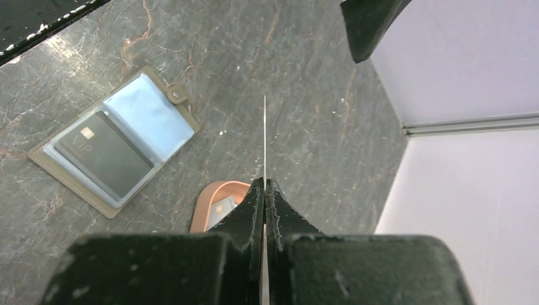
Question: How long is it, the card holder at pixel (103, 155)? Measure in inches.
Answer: 6.2 inches

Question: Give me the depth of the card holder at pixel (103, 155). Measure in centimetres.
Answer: 29.6 centimetres

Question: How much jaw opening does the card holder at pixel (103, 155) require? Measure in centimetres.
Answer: 10.0 centimetres

